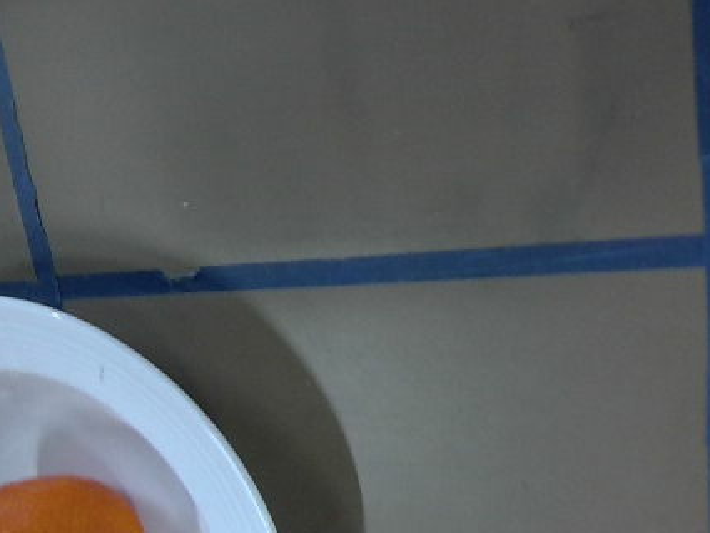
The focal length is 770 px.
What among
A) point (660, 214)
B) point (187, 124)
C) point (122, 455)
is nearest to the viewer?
point (660, 214)

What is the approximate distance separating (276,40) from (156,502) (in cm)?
18.8

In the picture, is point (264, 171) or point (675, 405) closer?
point (675, 405)

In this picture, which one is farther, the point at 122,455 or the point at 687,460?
the point at 122,455

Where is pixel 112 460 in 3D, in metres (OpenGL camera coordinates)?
(-0.099, -0.079, -0.314)

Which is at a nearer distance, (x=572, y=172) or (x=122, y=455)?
(x=572, y=172)

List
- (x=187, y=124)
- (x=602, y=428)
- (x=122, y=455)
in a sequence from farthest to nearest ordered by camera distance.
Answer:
(x=122, y=455)
(x=187, y=124)
(x=602, y=428)

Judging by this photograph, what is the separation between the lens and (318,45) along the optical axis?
9.81 inches

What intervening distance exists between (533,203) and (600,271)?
2.9cm

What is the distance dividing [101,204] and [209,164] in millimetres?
50

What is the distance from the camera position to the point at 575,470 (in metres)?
0.257

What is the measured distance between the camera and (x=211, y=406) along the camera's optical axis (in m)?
0.300

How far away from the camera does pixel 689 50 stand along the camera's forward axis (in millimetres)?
215

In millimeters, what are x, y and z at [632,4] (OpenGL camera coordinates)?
(77, 73, -216)

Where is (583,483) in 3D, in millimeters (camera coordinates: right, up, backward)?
(77, -73, -257)

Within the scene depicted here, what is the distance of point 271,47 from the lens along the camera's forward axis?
25.5 centimetres

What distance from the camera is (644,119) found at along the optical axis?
223 millimetres

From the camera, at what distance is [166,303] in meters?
0.294

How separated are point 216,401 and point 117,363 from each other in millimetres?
45

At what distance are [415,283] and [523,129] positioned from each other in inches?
2.41

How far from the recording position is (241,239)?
276 mm

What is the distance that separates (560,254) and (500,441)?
0.069 meters

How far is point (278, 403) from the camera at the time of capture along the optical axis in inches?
11.38
